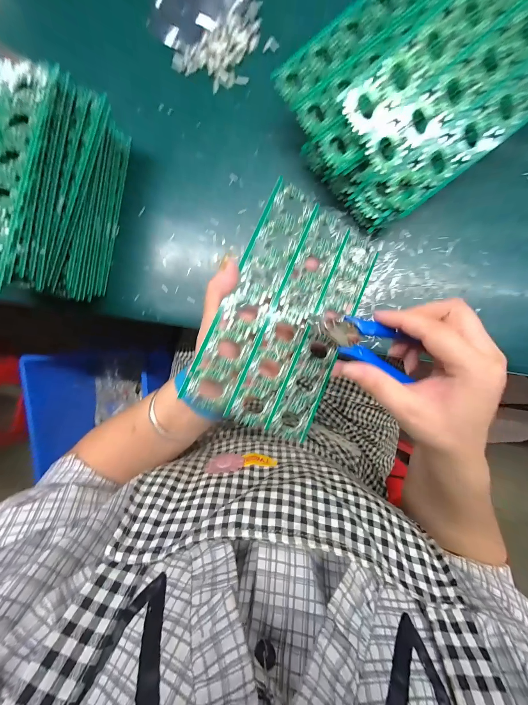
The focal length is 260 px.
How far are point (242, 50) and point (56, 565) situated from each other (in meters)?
0.53

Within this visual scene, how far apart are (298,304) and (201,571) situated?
20.5cm

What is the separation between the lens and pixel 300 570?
0.17 meters

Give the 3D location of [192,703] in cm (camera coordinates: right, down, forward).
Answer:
(-3.1, 15.4, 11.2)

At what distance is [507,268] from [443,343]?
216mm

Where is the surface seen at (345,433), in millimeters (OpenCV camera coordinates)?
(130, 129, 405)

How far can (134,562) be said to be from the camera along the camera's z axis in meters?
0.17

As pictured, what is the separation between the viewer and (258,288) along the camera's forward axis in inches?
8.36

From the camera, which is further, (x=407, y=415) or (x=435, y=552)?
(x=435, y=552)

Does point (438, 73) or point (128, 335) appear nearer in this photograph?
point (438, 73)

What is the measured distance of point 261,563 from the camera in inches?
6.77

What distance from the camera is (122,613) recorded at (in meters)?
0.15

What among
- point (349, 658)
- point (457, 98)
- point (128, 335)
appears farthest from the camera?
point (128, 335)

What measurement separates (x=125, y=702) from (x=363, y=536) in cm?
15.9

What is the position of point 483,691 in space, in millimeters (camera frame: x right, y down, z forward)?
(123, 190, 143)

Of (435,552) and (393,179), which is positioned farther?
(393,179)

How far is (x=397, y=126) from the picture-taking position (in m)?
0.23

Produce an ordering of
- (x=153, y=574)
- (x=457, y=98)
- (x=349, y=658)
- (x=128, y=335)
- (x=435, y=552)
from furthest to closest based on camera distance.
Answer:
(x=128, y=335), (x=457, y=98), (x=435, y=552), (x=153, y=574), (x=349, y=658)

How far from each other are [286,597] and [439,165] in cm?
38.0

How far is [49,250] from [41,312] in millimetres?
1848

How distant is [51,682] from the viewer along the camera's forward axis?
123 mm

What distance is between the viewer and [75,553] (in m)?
0.17

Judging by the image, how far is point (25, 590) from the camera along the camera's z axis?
142 millimetres
